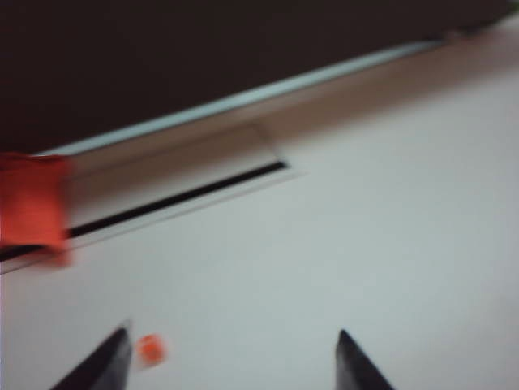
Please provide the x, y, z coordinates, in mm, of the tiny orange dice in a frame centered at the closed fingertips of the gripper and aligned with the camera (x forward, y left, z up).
(141, 65, -57)
